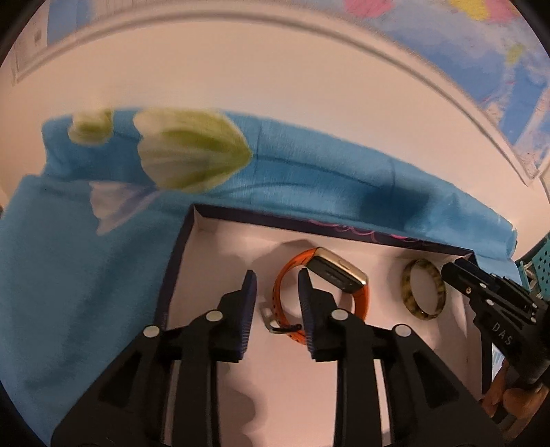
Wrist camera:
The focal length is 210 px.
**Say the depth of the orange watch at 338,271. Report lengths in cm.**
approx. 13.8 cm

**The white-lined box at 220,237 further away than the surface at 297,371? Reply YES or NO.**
YES

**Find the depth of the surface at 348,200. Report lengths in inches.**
approx. 8.1 in

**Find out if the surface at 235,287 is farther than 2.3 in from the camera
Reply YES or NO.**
YES

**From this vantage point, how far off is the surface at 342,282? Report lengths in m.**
approx. 0.142 m

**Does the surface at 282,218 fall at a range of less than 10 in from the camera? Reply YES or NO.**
YES

